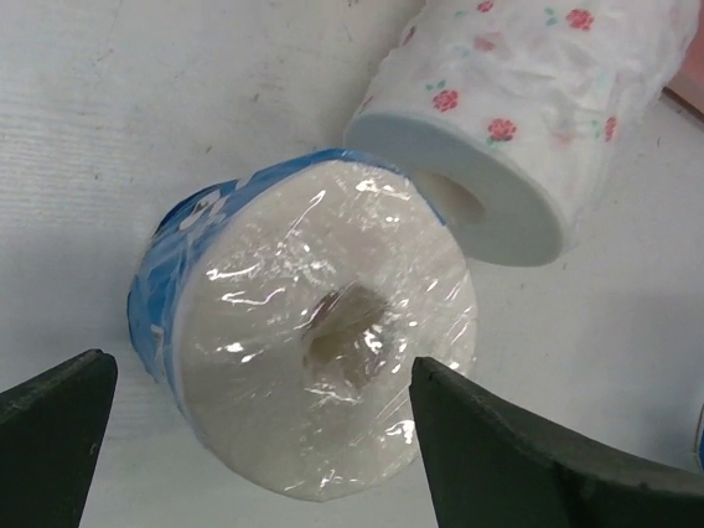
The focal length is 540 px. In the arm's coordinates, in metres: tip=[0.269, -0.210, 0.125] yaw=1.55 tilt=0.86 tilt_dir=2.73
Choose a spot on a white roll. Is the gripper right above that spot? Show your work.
White roll: pixel (516, 81)
Going straight down, the gripper lands at: (246, 357)
Error right in the picture ≈ 0.101 m
Error up in the picture ≈ 0.092 m
Picture right, in the arm's axes = (cos(yaw), sin(yaw)) = (cos(1.55), sin(1.55)) = (0.021, 1.000)
Picture up, in the arm's axes = (-sin(yaw), cos(yaw)) = (-1.000, 0.021)
Move = error right × picture right + error up × picture up = 0.101 × (0.021, 1.000) + 0.092 × (-1.000, 0.021) = (-0.090, 0.103) m
New position = tip + move = (0.269, -0.210) + (-0.090, 0.103) = (0.179, -0.107) m
Length of the move = √((-0.090)² + 0.103²) = 0.137 m
Lined up (within 0.02 m)? 0.137 ≥ 0.02, so no
